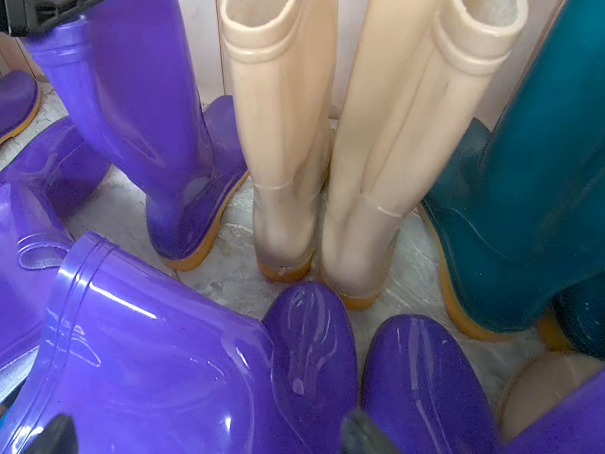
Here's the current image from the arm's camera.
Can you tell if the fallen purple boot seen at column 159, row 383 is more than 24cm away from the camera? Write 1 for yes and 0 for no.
0
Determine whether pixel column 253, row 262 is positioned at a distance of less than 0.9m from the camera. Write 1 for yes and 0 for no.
1
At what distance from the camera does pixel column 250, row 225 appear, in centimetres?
44.9cm
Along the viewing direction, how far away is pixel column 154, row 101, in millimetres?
281mm
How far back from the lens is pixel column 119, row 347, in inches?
7.5in
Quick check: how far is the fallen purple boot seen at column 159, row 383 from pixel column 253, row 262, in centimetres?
23.2cm
